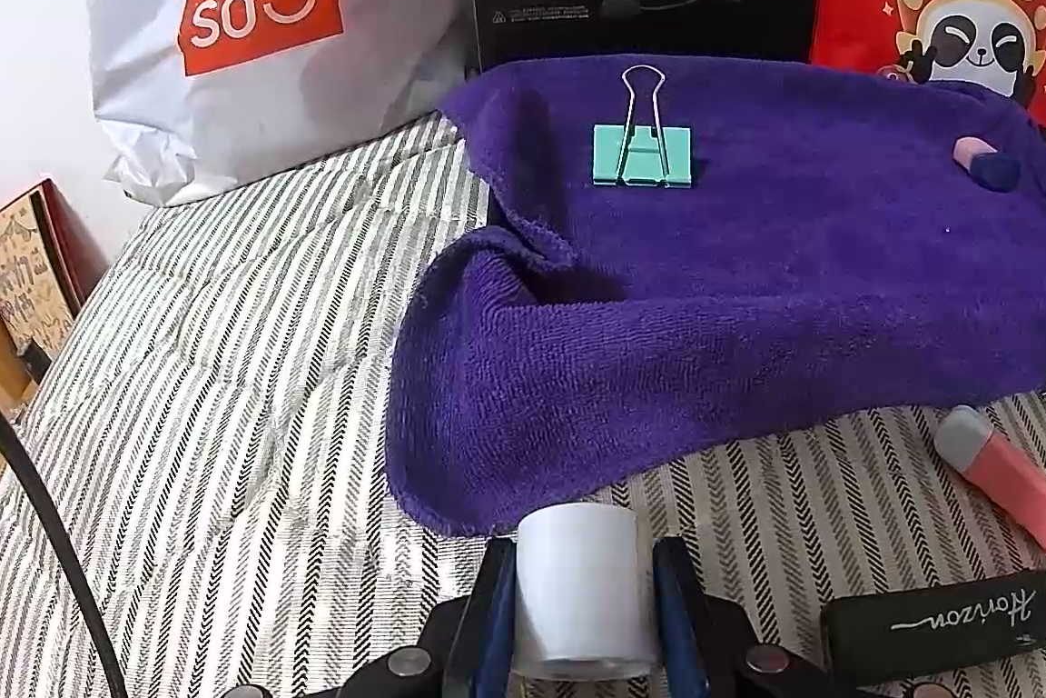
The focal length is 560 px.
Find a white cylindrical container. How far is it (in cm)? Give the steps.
Location: (582, 563)
Opposite edges: (516, 591), (653, 591)
Apparent size = 653 - 516 = 137 px
Physical size: about 2.6 cm
Depth = focal length * physical size / apparent size = 560 * 2.6 / 137 = 10.6 cm
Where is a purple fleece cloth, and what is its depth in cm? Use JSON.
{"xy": [612, 334], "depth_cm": 12.3}
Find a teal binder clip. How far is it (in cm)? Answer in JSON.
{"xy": [642, 157], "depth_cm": 21.5}
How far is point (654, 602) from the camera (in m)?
0.101
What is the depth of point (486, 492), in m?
0.131
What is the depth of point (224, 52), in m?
0.182
